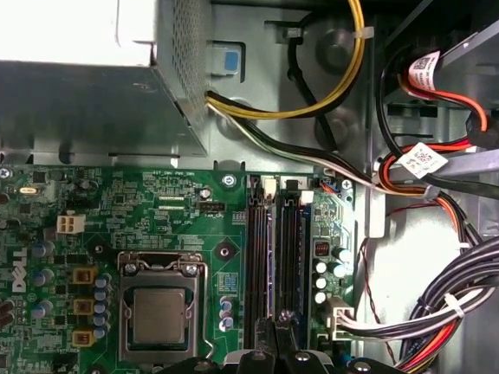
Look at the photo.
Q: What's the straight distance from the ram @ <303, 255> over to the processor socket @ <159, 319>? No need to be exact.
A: Approx. 4 inches
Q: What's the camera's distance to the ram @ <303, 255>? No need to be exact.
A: Approx. 8 inches
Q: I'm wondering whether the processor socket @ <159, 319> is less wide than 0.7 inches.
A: Nope
